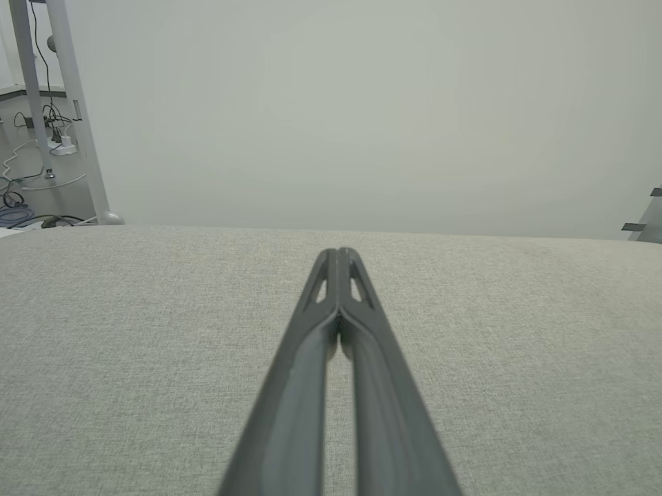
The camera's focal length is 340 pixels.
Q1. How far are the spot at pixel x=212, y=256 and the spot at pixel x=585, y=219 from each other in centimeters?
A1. 81.1 centimetres

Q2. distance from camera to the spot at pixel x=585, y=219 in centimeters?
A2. 75.8 centimetres

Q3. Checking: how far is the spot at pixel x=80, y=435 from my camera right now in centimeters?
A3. 19.7 centimetres

